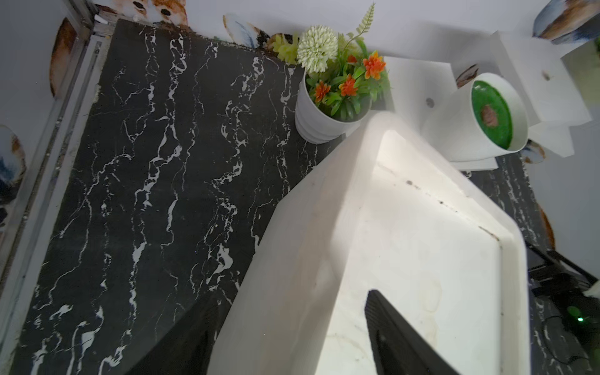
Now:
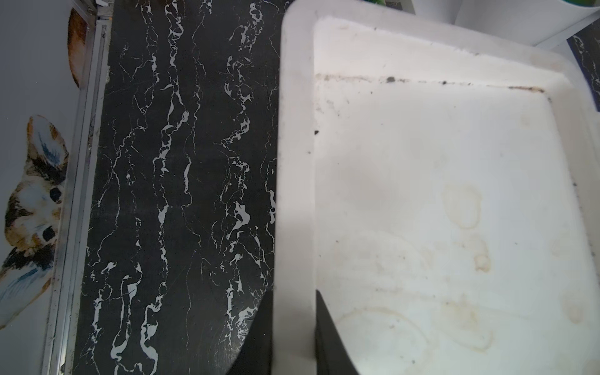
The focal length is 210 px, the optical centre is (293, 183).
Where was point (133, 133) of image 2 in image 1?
[116, 160]
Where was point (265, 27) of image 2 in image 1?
[265, 81]
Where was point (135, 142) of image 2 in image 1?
[117, 170]
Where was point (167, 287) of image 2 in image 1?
[131, 336]
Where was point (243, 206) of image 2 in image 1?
[227, 250]
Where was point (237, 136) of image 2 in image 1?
[229, 178]
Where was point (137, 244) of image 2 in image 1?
[102, 284]
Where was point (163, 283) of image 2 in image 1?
[128, 331]
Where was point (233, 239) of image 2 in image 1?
[212, 284]
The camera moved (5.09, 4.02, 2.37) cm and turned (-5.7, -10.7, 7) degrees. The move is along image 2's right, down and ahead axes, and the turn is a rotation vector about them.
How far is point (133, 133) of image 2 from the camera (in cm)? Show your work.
In image 1: (116, 160)
Lens distortion: small
Without the rotation = (116, 160) rotated by (5.7, 10.7, -7) degrees = (171, 160)
Shift in x = 171 - 133 = 38 px
Pixels from centre = 171 - 293 = -122 px
Depth = (focal length × move right - pixels from centre × move ahead) / shift = (210 × 5.09 - (-122) × 2.37) / 38 = (1068.9 - (-289.14)) / 38 = 1358.04 / 38 = 35.7 cm
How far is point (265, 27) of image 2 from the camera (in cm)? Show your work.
In image 1: (265, 81)
Lens distortion: small, but non-square pixels can throw off triangulation
Estimated depth ≈ 41.7 cm
